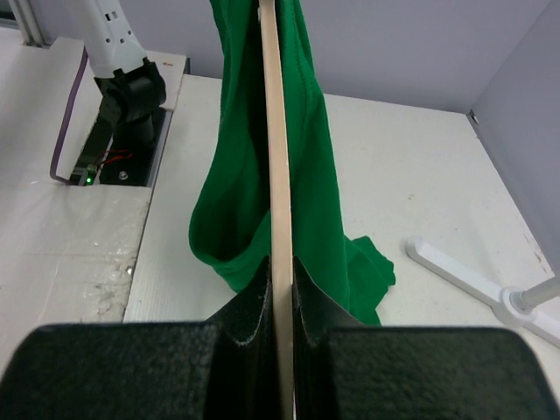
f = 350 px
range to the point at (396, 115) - 82.0 cm
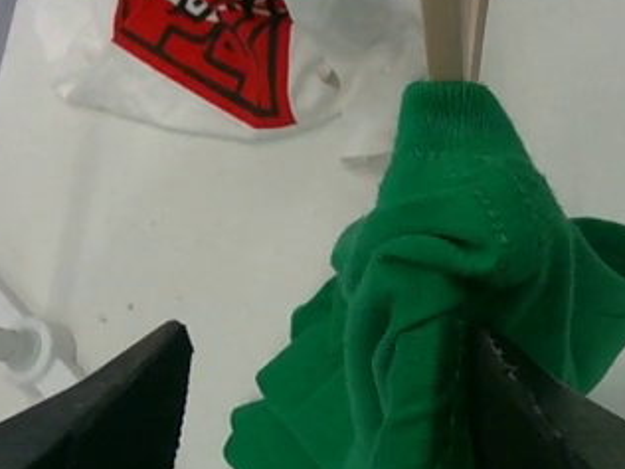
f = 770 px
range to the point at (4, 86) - 78.2 cm
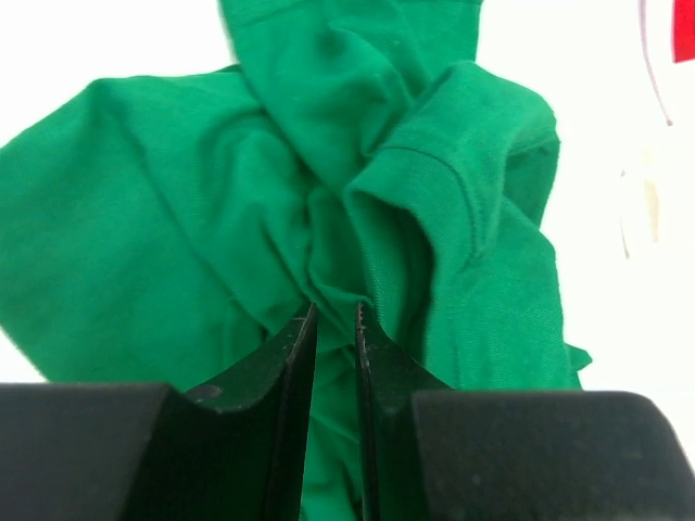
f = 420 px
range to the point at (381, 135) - 16.6 cm
